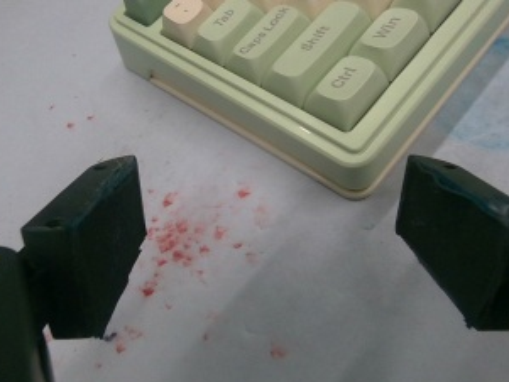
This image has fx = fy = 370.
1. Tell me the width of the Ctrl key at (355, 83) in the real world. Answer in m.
0.022 m
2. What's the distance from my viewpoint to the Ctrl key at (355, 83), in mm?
112 mm
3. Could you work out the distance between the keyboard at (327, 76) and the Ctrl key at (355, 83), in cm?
1.0 cm
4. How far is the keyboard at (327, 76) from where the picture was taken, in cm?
11.7 cm
